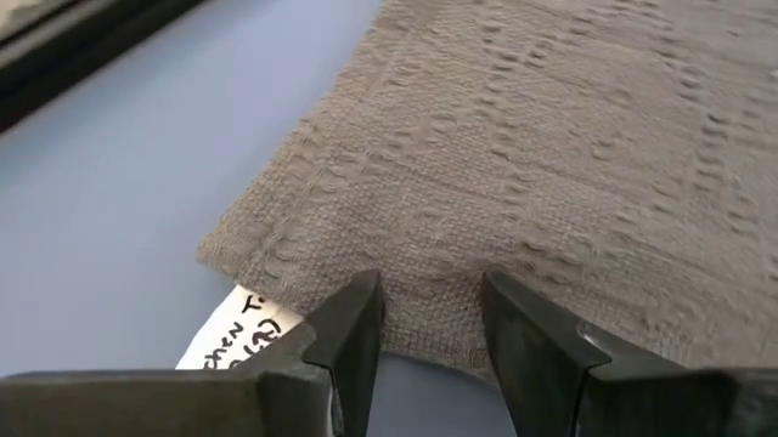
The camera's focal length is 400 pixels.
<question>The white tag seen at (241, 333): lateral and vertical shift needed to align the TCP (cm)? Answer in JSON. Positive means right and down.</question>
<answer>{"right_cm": -5.2, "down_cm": 1.1}</answer>
